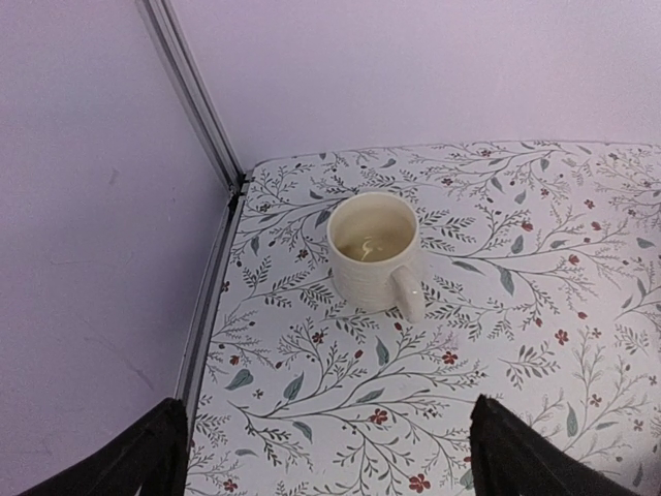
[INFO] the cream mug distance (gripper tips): 0.305 metres
